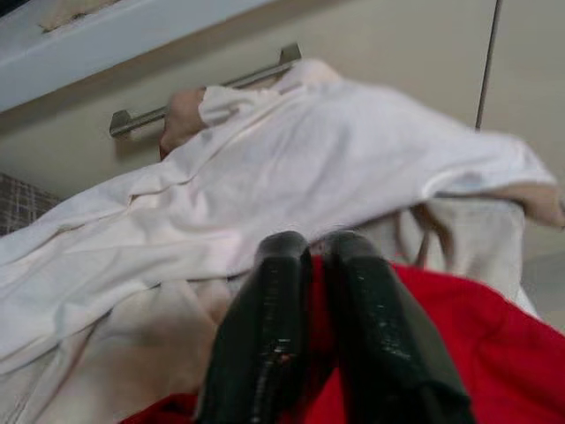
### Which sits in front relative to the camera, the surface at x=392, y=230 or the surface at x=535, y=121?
Should be the surface at x=392, y=230.

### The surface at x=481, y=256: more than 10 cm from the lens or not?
Yep

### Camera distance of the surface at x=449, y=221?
Looks like 20.4 cm.

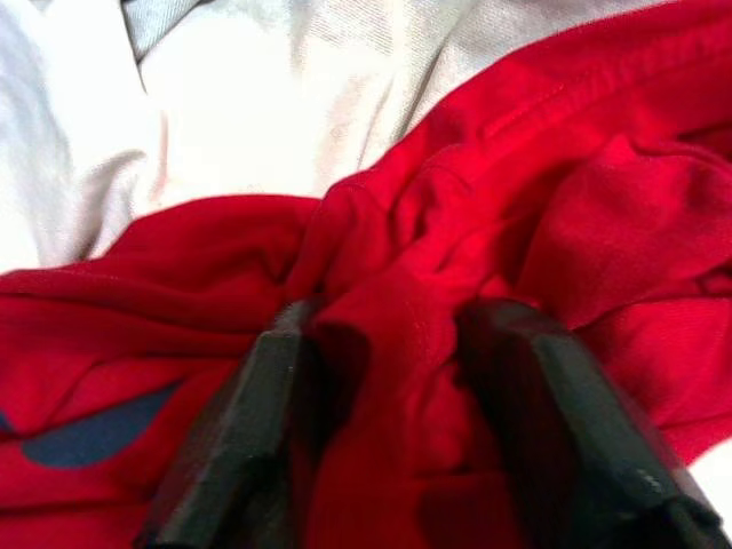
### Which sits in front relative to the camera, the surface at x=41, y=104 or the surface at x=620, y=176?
Should be the surface at x=620, y=176.

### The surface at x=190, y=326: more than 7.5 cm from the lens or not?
Yep

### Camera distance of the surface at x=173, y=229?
Looks like 11.4 cm.

